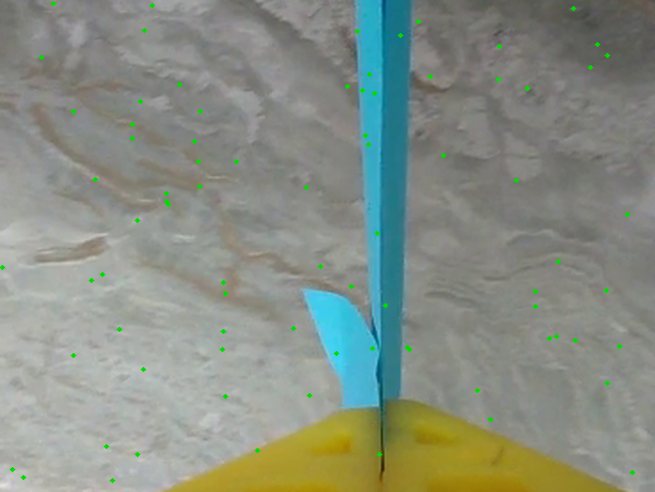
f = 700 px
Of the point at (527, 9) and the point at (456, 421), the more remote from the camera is the point at (527, 9).
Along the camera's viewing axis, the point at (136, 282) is 0.232 metres out.
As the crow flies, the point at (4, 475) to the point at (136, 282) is 0.074 metres.
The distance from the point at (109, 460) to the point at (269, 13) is 0.154 metres.
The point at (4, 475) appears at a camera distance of 0.236 metres.
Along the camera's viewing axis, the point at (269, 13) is 0.226 metres out.
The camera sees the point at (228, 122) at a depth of 0.228 metres.
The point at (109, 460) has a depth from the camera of 0.234 metres.
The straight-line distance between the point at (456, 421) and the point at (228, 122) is 0.162 metres.
